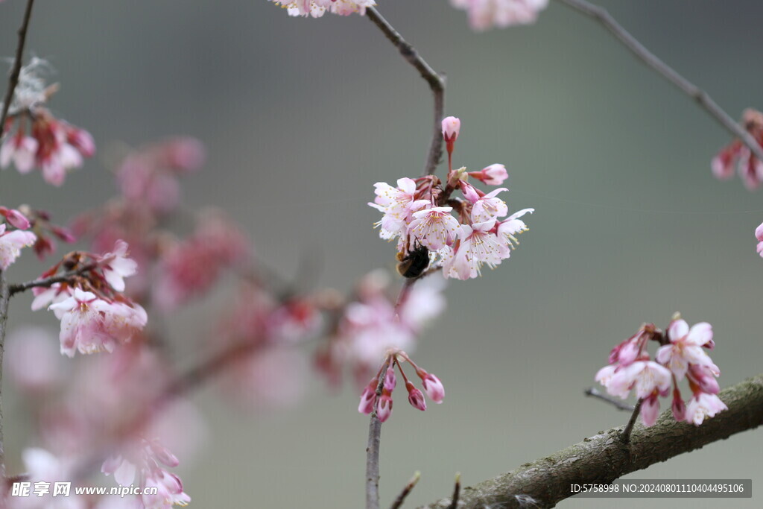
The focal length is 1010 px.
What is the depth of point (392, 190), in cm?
43.9
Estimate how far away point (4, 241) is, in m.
0.489
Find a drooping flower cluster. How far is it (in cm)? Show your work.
Position in the image: (439, 223)
Edge pixels: (369, 203), (526, 226)
Apparent size = sqrt((526 - 369)^2 + (226 - 203)^2) = 159 px
Physical size: about 7.0 cm
Depth = focal length * physical size / apparent size = 1010 * 7.0 / 159 = 44.5 cm
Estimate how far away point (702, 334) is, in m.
0.430
